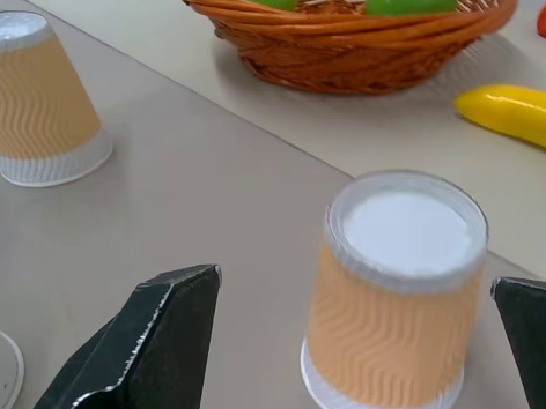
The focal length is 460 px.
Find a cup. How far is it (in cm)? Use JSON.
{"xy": [403, 253], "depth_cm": 14.0}
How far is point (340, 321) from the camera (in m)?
0.160
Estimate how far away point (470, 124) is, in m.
0.352
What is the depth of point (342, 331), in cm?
16.1
